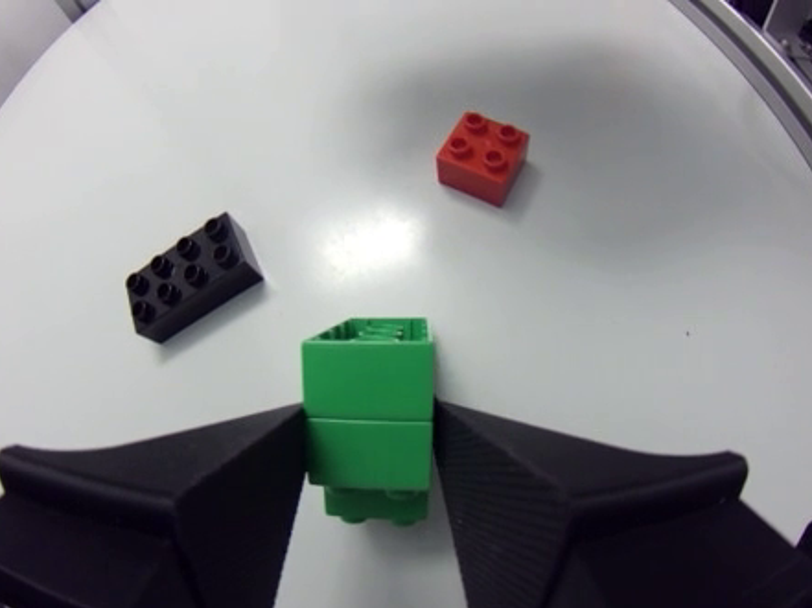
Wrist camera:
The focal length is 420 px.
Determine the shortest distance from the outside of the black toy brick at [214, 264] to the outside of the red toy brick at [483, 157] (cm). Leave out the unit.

8

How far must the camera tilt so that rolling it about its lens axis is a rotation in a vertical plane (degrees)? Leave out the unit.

69

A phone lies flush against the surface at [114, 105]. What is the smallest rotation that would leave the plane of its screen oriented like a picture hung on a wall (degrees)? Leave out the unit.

90

